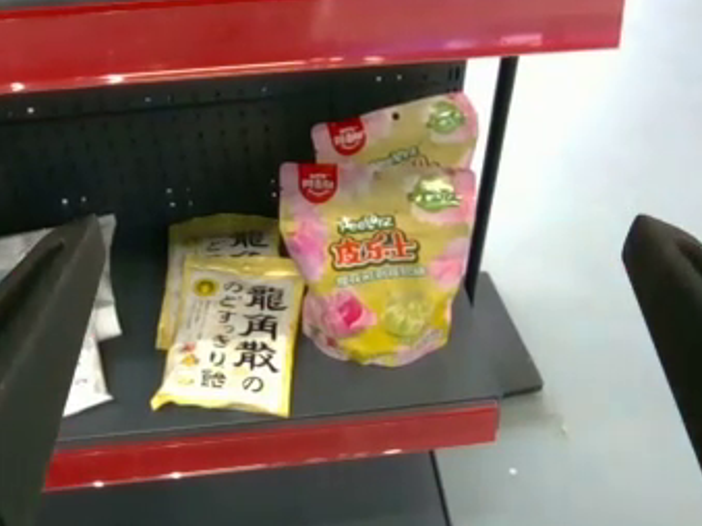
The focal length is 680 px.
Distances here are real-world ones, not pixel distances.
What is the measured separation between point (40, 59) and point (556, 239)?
4.410 feet

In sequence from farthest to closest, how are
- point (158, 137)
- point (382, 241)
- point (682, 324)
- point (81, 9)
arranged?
point (158, 137)
point (382, 241)
point (81, 9)
point (682, 324)

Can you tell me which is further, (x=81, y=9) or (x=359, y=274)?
(x=359, y=274)

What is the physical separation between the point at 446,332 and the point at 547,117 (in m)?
1.26

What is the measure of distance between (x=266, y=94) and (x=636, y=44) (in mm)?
1652

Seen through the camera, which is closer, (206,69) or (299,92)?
(206,69)

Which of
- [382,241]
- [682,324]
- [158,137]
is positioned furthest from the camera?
[158,137]

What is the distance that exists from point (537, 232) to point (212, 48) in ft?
4.25

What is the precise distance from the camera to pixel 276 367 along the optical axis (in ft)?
2.18

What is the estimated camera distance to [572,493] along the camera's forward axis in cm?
113.0

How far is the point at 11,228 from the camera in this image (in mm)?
799

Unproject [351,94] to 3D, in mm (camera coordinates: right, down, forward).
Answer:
(0, -182, 739)

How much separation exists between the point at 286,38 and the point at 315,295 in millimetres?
337

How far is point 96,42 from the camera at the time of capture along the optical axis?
331 millimetres

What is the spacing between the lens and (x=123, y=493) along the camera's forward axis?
99.5cm

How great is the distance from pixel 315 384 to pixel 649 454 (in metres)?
0.77

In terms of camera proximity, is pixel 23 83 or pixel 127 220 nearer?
pixel 23 83

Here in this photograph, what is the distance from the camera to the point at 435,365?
0.69 m

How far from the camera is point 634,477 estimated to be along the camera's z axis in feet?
3.80

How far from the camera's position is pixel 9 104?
68.4 cm

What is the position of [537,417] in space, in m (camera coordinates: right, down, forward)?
(0.328, 0.275, 1.223)

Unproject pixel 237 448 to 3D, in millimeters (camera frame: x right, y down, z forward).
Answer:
(-109, 178, 642)

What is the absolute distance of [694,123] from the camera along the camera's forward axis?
1.82 metres
